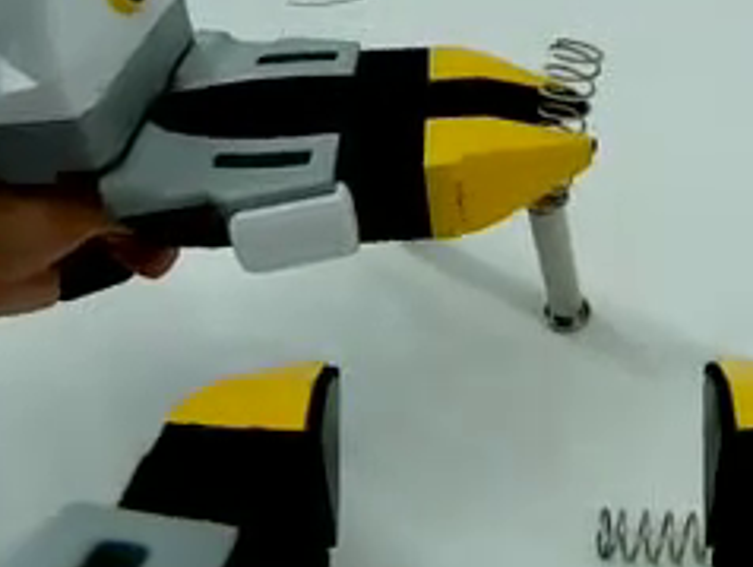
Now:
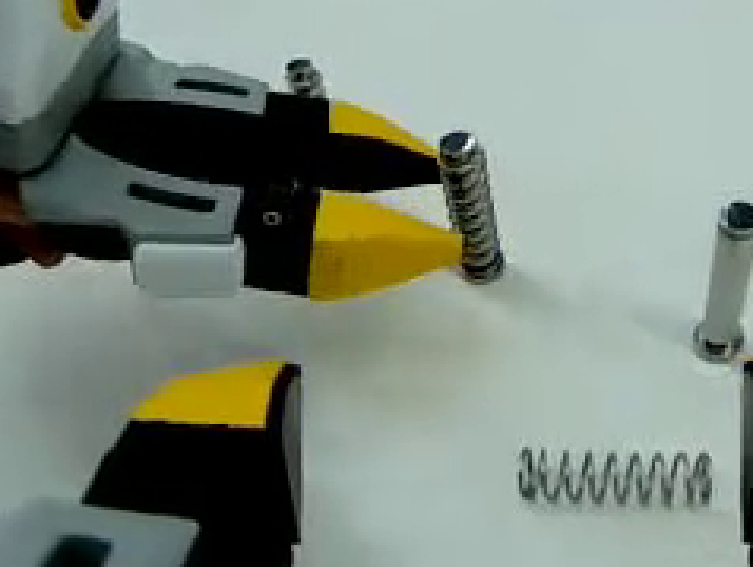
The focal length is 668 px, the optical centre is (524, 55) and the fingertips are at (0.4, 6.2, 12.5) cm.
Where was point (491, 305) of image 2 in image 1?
[575, 356]
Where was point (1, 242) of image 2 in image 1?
[98, 261]
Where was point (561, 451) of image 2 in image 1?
[641, 511]
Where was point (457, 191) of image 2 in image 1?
[538, 241]
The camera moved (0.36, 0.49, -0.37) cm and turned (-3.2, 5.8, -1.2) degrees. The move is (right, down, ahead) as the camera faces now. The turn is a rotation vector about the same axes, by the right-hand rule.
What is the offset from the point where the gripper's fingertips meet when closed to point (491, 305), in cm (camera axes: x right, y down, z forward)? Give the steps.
In image 1: (575, 356)
Lens distortion: too large to triangulate
Depth by eye ~ 21.7 cm
Right of the camera ~ -1.1 cm
Down from the camera ~ 8.5 cm
From the fingertips = (right, down, depth) - fingertips = (-1.1, 8.5, 21.7) - (0.4, 6.2, 12.5) = (-1.5, 2.3, 9.2) cm
Between the fingers? no
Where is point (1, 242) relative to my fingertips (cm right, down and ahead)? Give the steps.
In image 1: (98, 261)
Lens distortion: too large to triangulate
Depth by eye ~ 17.1 cm
Right of the camera ~ -18.0 cm
Down from the camera ~ 6.4 cm
From the fingertips = (right, down, depth) - fingertips = (-18.0, 6.4, 17.1) - (0.4, 6.2, 12.5) = (-18.4, 0.2, 4.6) cm
Between the fingers? no
